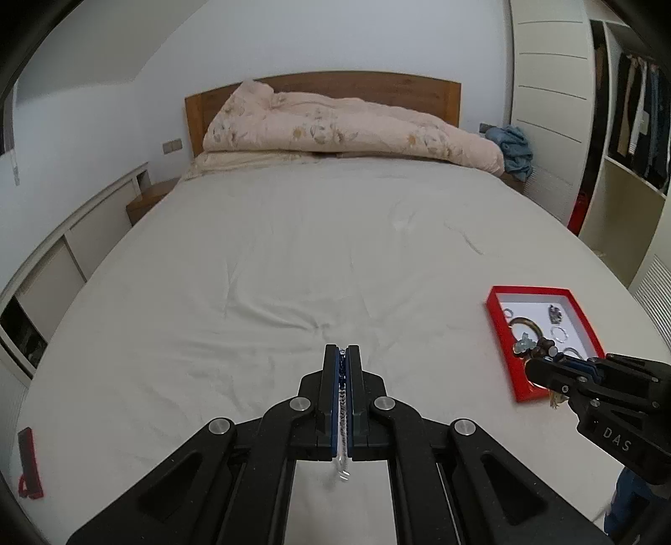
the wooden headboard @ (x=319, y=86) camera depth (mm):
1210
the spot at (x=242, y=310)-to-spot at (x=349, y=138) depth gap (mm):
668
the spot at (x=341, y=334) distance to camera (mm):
373
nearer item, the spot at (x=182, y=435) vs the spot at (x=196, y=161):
spot at (x=182, y=435)
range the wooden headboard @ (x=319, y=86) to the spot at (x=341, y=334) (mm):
1528
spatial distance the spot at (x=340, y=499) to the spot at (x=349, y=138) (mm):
1272
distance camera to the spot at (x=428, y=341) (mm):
357
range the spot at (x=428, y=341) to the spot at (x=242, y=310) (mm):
301
